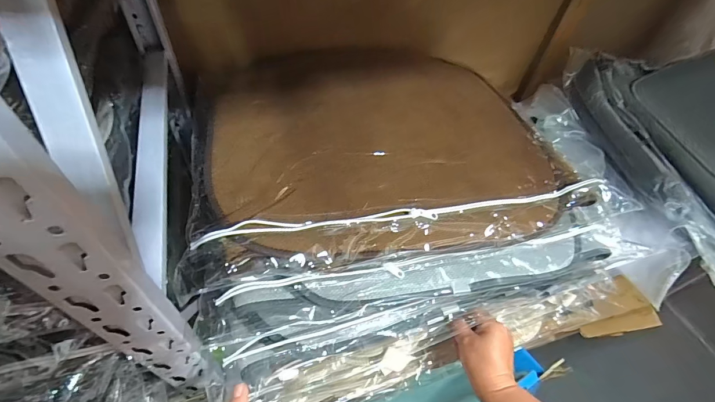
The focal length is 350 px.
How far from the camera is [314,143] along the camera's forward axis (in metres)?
0.48

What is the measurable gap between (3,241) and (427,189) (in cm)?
38.8

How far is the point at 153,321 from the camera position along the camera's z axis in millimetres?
300

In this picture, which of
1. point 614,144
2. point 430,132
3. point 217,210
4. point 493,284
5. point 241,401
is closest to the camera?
point 241,401

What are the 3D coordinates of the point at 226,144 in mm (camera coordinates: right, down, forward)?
(-170, -72, 458)

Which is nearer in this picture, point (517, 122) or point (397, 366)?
point (397, 366)

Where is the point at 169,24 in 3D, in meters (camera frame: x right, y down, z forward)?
(-0.328, -0.307, 0.617)

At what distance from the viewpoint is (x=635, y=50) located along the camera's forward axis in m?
1.22

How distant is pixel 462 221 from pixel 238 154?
293 millimetres

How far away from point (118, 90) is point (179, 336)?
327 millimetres

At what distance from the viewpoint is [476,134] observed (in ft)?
1.81

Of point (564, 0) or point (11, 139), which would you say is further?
point (564, 0)

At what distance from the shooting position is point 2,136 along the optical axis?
0.15m

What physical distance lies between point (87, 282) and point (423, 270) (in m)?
0.32

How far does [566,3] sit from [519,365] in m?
0.88

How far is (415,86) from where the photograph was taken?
1.971ft

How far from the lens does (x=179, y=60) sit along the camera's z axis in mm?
654

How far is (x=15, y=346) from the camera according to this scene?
0.843 feet

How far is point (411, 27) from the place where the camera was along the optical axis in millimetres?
778

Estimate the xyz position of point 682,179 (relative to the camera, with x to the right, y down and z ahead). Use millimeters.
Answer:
(671, -45, 731)

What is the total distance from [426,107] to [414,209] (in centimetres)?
21.9

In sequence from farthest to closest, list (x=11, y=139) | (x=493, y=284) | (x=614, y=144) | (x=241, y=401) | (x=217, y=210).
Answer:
(x=614, y=144), (x=493, y=284), (x=217, y=210), (x=241, y=401), (x=11, y=139)
